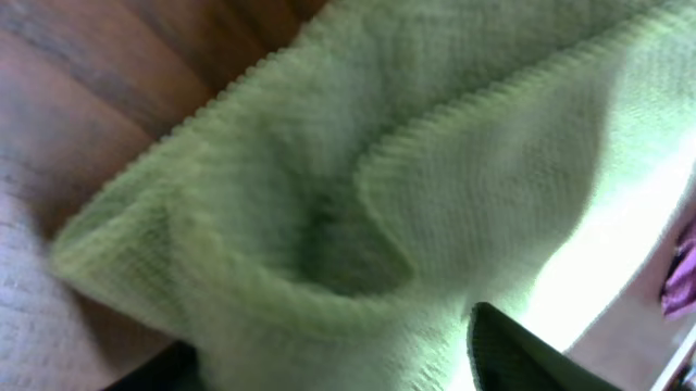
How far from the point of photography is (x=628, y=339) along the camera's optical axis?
1.462 feet

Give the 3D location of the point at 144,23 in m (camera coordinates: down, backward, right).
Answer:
(-0.030, -0.061, -0.036)

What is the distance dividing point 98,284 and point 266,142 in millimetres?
44

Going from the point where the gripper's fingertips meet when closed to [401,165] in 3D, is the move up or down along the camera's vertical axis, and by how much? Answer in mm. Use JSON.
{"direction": "up", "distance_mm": 41}

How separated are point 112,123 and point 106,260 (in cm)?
2.6

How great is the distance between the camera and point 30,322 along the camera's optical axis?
7.1 cm

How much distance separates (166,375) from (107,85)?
0.053 meters

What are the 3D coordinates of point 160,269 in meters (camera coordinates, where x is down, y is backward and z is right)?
(0.015, -0.071, -0.038)

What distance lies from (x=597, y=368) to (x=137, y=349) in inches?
20.33

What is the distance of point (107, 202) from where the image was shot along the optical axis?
6.8cm

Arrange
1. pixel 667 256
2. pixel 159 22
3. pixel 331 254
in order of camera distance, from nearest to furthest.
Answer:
1. pixel 159 22
2. pixel 331 254
3. pixel 667 256

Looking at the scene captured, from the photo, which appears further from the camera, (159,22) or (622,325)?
(622,325)

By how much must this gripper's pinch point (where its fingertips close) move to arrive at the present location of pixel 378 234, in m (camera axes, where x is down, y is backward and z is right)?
(-0.025, 0.012, 0.008)

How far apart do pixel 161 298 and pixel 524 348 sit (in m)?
0.074

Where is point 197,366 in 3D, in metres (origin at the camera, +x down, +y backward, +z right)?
(0.035, -0.073, -0.032)

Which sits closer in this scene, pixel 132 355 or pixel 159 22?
pixel 159 22

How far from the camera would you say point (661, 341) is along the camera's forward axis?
631 mm

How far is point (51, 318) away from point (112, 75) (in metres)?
0.052

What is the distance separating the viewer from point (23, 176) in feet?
0.200

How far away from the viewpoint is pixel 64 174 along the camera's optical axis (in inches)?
2.51

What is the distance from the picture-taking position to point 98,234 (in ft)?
0.219

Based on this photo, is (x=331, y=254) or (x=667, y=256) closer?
(x=331, y=254)

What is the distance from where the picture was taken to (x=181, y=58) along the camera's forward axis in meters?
0.067

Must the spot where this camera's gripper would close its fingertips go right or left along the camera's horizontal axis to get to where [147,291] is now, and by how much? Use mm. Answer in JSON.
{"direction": "left", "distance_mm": 41}

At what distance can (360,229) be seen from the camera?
8.3 centimetres

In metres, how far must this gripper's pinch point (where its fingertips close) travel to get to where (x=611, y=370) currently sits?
0.565

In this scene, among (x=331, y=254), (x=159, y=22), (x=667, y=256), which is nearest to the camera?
(x=159, y=22)
